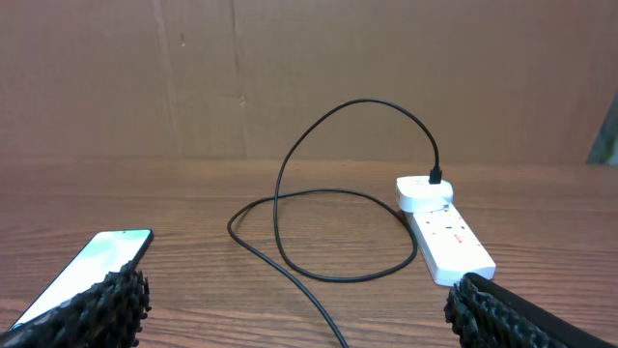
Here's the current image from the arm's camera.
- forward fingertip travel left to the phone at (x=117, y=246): 23.7 centimeters
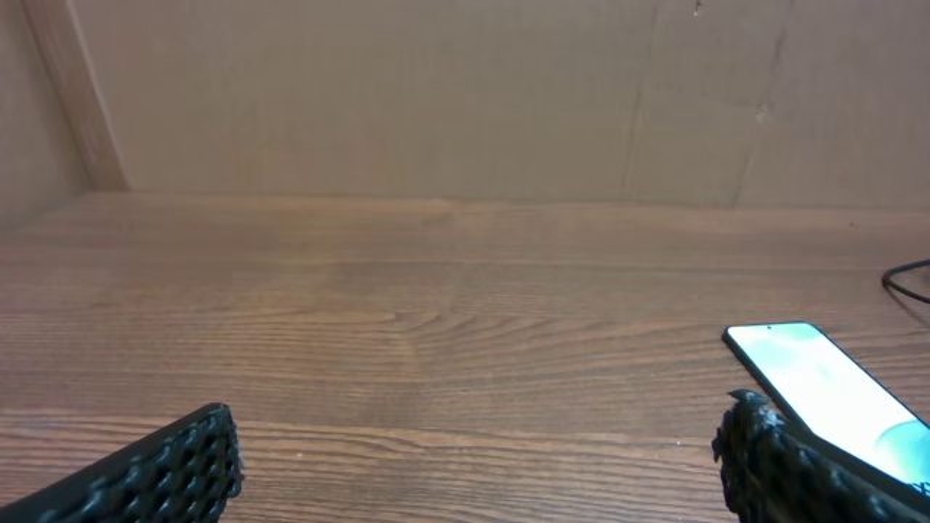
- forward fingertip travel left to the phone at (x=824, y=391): 17.5 centimeters
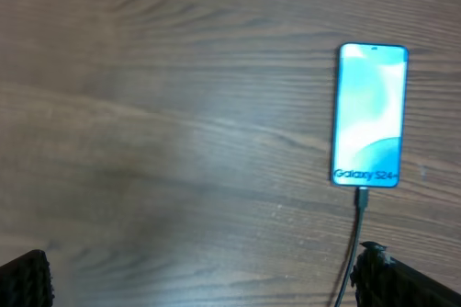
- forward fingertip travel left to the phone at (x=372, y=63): 26.8 centimeters
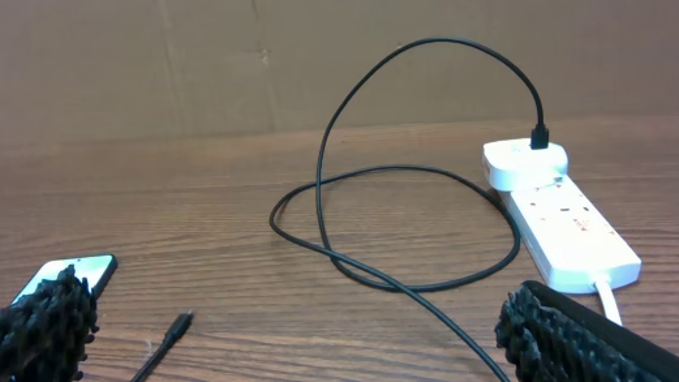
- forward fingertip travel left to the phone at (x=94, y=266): 24.0 centimeters
